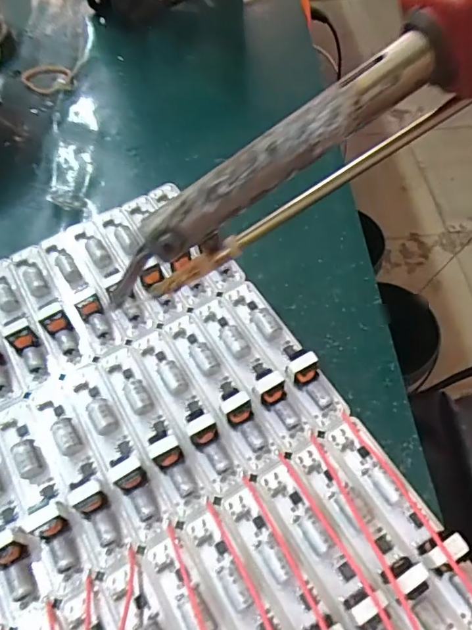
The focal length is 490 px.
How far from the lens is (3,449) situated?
185mm

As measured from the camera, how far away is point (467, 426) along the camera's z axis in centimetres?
31.1

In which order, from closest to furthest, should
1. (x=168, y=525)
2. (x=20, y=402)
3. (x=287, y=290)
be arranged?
1. (x=168, y=525)
2. (x=20, y=402)
3. (x=287, y=290)

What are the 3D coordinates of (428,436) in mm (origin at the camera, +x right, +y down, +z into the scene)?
(127, 80, 322)

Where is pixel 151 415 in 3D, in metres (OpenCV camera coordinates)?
(-0.033, 0.039, 0.190)

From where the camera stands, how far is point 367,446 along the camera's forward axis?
0.179 meters

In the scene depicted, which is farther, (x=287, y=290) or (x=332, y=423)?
(x=287, y=290)

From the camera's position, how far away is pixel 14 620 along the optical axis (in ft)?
0.509

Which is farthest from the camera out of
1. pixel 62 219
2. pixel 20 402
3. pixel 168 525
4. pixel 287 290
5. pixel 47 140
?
pixel 47 140

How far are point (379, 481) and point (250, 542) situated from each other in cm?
4.8

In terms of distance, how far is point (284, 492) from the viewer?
0.172m

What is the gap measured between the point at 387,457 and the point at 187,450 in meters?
0.074

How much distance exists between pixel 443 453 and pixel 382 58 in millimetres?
259

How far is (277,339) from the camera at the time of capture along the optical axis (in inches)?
8.05

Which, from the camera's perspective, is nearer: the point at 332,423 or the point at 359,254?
the point at 332,423

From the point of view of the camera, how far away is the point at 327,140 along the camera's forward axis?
0.402 ft

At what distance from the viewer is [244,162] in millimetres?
124

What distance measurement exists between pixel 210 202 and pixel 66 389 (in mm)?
112

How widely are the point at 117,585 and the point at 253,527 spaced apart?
0.157ft

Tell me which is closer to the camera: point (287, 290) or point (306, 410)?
point (306, 410)

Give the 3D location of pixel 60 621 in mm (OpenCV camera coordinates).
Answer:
(-56, 97, 155)

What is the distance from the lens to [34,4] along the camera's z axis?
0.429m

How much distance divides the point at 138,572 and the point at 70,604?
0.075ft
